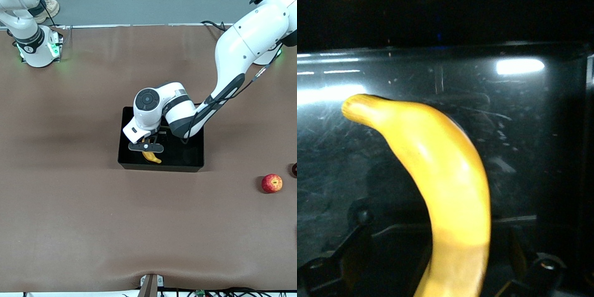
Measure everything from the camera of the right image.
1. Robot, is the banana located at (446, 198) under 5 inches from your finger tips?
Yep.
